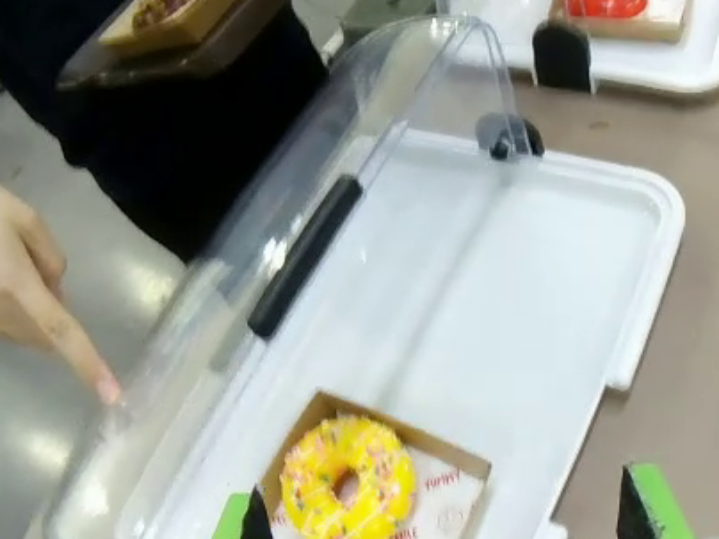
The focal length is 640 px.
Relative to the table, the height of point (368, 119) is 0.178 metres.
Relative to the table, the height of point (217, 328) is 0.183 metres.
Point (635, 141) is 0.000 metres above the table.
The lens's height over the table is 0.420 metres.
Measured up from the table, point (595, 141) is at 0.000 metres.
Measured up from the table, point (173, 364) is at 0.173 metres.
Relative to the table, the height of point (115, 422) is 0.168 metres.
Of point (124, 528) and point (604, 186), point (604, 186) is lower.
